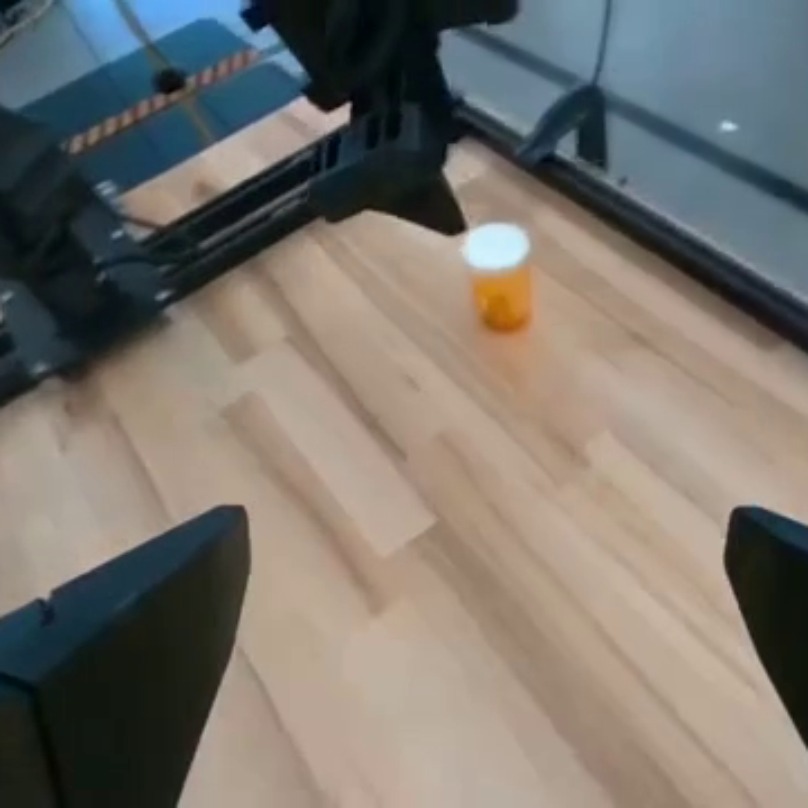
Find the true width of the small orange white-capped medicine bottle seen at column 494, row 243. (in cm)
3.9cm

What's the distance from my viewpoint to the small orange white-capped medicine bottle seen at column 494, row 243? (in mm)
486mm

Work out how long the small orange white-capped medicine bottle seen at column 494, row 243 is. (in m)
0.073m

